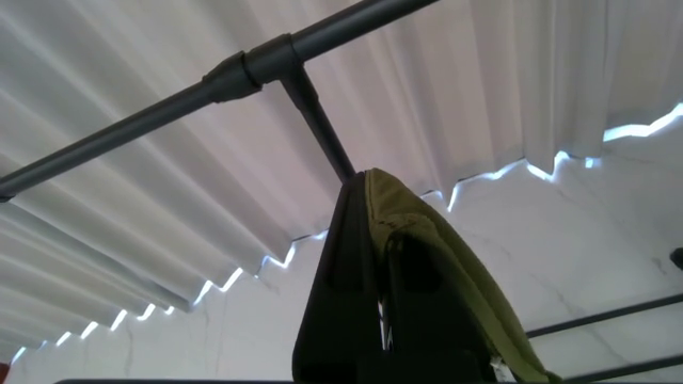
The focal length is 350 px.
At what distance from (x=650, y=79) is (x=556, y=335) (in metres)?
0.920

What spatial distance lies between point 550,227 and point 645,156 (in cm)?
44.3

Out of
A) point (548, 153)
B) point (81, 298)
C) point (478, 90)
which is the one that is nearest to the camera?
point (478, 90)

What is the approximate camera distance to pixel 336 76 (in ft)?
3.485

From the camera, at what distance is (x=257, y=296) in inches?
60.91

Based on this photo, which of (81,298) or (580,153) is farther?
(81,298)

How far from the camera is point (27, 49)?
2.775ft

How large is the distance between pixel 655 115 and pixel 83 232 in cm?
217.5

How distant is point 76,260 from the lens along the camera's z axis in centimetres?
137.5

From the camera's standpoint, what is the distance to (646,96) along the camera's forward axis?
1.212m

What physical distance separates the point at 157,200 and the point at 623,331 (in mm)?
1510

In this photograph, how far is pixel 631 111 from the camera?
1.257 m

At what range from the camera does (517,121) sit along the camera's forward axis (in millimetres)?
1273

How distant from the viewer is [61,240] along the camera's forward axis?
1.281 m

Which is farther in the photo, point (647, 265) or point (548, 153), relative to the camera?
point (548, 153)

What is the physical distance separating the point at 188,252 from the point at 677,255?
172.0 centimetres

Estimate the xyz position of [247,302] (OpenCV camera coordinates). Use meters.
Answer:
(-0.417, 0.495, 1.549)

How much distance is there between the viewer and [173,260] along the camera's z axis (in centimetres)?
153.5

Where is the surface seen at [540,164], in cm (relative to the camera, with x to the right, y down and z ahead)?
(78.8, -10.9, 134.8)

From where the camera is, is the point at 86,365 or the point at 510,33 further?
the point at 86,365

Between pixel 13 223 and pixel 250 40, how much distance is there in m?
1.052

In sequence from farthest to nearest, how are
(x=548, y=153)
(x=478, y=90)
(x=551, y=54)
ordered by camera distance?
(x=548, y=153), (x=478, y=90), (x=551, y=54)

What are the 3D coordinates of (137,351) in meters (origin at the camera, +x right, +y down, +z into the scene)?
(-0.953, 0.749, 1.605)
